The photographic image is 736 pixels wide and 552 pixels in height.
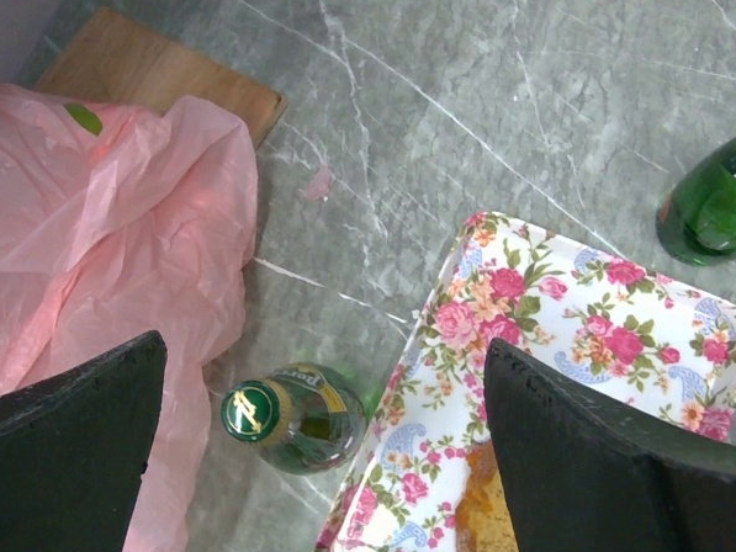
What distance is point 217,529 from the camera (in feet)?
1.240

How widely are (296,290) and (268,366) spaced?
0.209ft

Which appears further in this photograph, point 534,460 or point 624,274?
point 624,274

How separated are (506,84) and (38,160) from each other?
0.358m

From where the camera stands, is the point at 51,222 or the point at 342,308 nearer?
the point at 51,222

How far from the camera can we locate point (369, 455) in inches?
14.89

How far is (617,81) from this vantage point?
0.448 metres

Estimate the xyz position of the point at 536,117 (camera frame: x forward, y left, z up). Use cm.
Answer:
(44.6, -13.9, 13.1)

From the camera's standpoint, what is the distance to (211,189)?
38.3 cm

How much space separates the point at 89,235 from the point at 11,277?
3.16 inches

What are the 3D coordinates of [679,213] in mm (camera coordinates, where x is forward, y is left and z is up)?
(372, -214, 43)

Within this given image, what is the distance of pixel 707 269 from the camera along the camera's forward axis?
15.75 inches

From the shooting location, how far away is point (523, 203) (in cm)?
42.6

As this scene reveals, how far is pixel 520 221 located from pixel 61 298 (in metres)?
0.328

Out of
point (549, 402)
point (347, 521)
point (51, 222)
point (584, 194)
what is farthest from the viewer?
point (584, 194)

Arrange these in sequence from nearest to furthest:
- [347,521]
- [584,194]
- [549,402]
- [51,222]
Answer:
[549,402] < [51,222] < [347,521] < [584,194]

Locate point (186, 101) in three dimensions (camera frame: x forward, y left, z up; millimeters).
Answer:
(372, 128, 123)

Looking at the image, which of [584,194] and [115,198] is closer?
[115,198]

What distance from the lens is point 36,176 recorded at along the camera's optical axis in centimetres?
29.4

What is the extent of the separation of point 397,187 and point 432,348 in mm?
134

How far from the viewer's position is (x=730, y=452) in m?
0.077

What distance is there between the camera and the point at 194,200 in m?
0.376

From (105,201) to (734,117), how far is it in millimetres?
466
